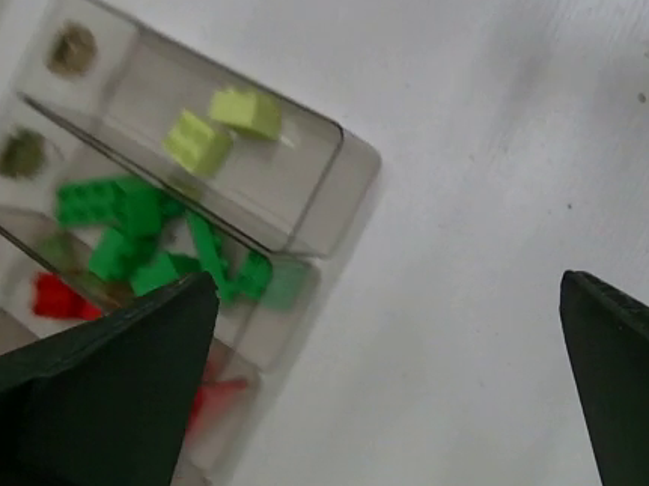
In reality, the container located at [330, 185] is 9.1 centimetres wide.
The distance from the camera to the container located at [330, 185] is 32.1 centimetres.
